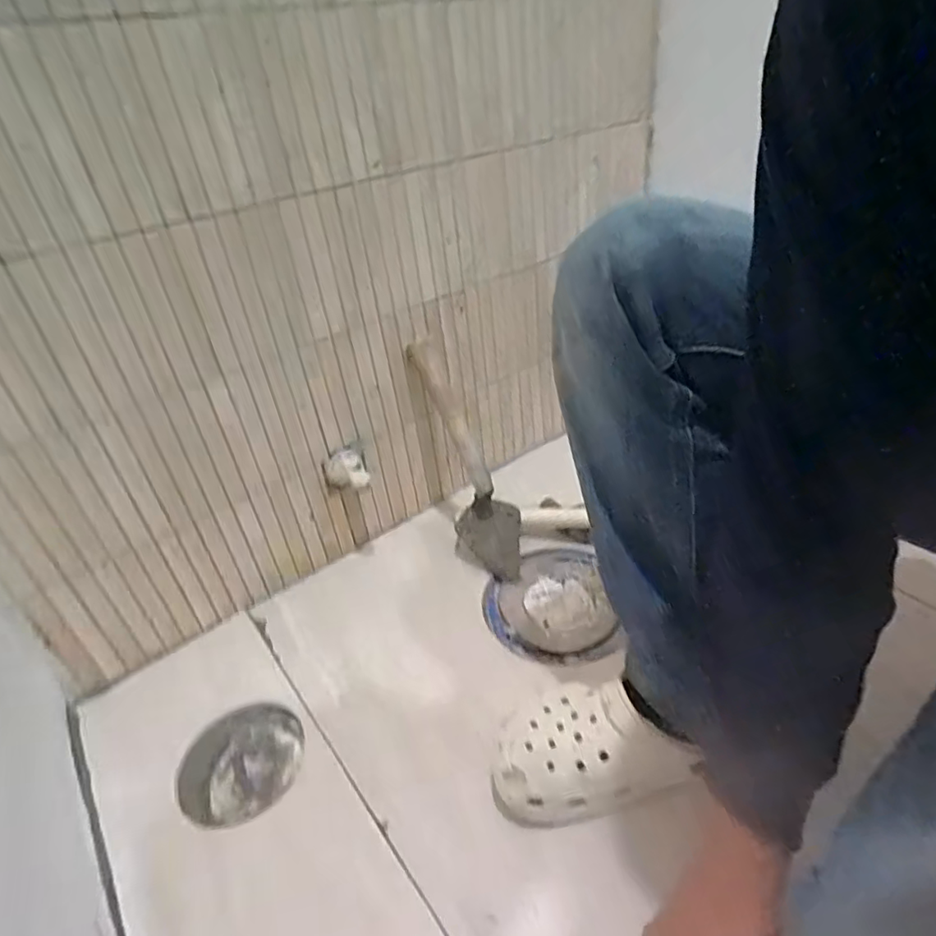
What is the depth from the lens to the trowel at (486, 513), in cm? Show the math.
Edge pixels: (427, 340), (494, 576)
True size across the line of sight ≈ 33.1 cm
Apparent size = √((494 - 427)² + (576 - 340)²) = 245 px
Focal length ≈ 580 px
Depth = focal length · true size / apparent size = 580 · 33.1 / 245 = 78.4 cm
